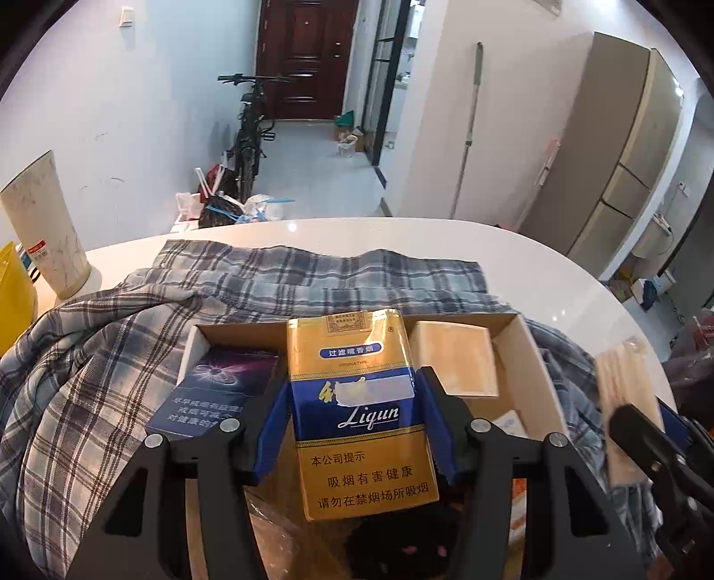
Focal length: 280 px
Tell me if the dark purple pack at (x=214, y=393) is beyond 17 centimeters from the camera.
No.
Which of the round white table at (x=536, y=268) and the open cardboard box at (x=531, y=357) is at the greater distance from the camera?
The round white table.
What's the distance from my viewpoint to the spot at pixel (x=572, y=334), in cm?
Approx. 25.6 centimeters.
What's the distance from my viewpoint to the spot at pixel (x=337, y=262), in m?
Approx. 0.267 meters.
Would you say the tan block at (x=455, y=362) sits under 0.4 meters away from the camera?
Yes.
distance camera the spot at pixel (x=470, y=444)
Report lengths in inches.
Approx. 2.7 inches.
